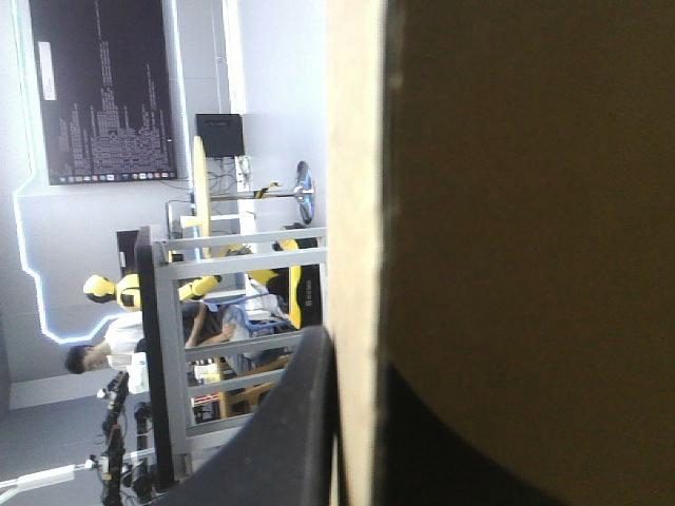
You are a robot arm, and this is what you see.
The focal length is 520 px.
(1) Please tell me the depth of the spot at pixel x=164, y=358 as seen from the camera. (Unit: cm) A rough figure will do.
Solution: 140
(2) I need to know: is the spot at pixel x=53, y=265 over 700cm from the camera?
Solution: no
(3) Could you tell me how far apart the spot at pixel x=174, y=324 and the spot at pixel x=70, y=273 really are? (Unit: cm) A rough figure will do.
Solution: 318
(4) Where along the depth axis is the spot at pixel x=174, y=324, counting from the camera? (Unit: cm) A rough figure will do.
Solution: 143
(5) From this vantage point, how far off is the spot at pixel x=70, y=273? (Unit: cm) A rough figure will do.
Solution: 415
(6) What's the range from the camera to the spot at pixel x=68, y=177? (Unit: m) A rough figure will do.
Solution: 4.13
